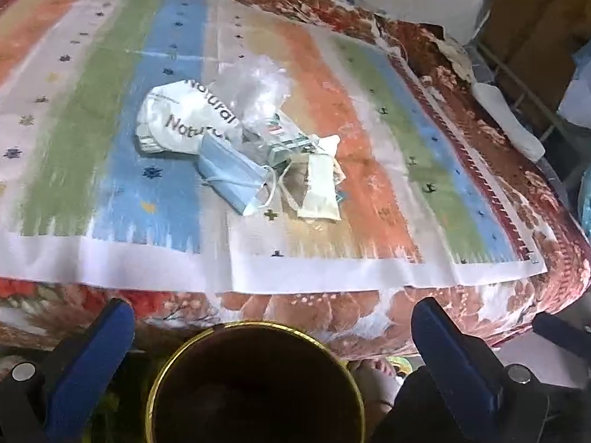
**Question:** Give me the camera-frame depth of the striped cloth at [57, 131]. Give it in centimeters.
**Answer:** 37.0

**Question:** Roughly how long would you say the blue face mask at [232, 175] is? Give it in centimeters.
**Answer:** 10.4

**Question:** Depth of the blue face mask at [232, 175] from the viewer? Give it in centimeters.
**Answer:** 37.2

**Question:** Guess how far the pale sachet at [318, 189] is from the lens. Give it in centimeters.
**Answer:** 39.7

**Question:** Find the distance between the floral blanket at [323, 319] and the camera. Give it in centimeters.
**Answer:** 39.1

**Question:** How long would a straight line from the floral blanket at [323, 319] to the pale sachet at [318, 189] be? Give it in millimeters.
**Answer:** 156

